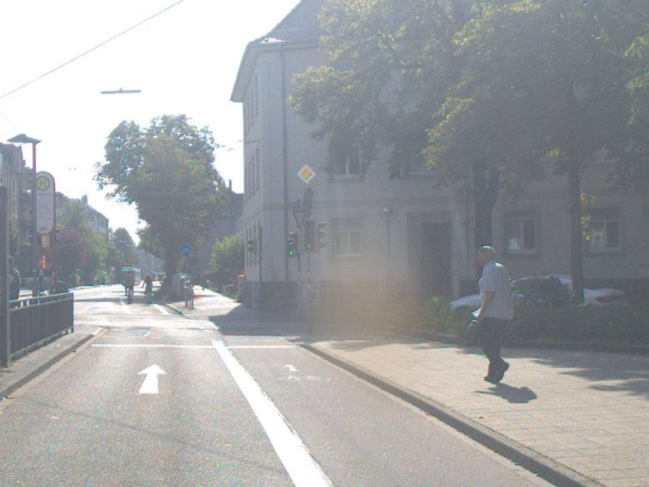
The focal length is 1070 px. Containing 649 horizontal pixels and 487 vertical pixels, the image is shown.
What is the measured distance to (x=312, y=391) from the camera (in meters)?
14.6

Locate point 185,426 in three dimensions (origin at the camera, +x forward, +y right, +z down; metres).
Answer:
(10.86, -1.43, 1.79)

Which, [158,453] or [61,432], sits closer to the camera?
[158,453]

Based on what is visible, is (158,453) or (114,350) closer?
(158,453)

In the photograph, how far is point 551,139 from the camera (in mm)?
24555

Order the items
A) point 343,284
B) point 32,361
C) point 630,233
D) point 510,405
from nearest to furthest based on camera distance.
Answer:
1. point 510,405
2. point 32,361
3. point 630,233
4. point 343,284

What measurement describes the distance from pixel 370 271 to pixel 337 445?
3286cm

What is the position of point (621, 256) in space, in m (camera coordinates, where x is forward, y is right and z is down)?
(38.77, 10.48, 0.45)

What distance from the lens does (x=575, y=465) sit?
27.9 feet

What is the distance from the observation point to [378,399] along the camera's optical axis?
13.5 m

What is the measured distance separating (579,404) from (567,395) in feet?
3.17

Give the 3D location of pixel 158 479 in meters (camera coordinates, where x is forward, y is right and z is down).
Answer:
(8.04, -1.26, 1.71)

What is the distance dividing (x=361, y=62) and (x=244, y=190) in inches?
802

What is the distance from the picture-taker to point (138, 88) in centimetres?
4372

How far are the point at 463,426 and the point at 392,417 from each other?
40.1 inches

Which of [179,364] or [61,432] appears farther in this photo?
[179,364]

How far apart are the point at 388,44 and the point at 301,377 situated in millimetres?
21332

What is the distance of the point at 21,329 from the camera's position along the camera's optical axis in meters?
18.0

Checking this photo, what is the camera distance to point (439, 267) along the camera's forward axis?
42567 millimetres

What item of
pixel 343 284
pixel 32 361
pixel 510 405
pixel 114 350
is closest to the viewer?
pixel 510 405

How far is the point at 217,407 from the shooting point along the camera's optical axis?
12.5m

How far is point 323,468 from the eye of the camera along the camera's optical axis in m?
8.55

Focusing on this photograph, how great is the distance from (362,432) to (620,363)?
6.44m
